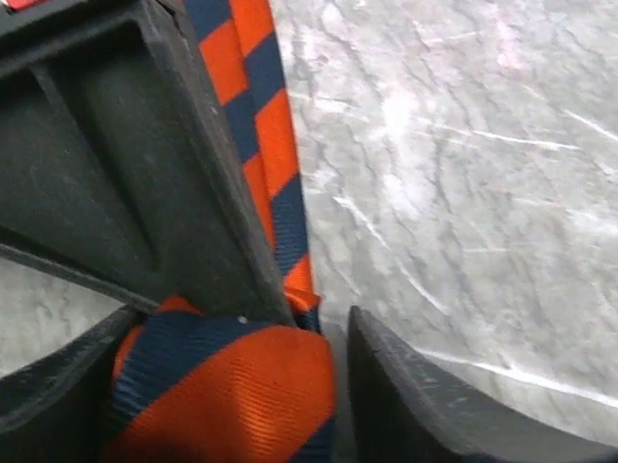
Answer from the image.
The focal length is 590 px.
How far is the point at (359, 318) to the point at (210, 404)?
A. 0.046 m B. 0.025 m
A. 0.046 m
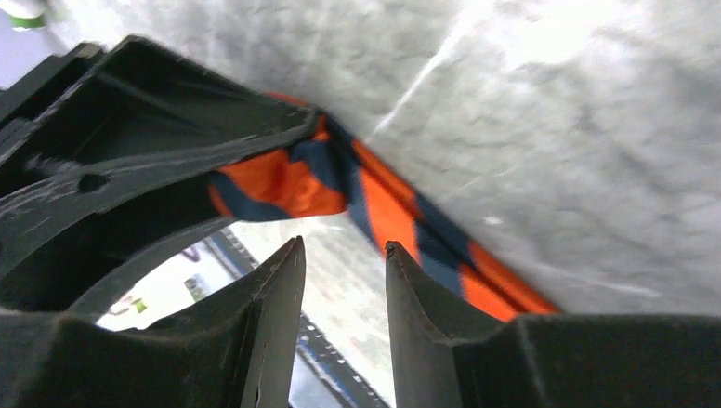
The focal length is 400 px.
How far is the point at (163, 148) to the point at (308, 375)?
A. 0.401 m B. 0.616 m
A. 0.401 m
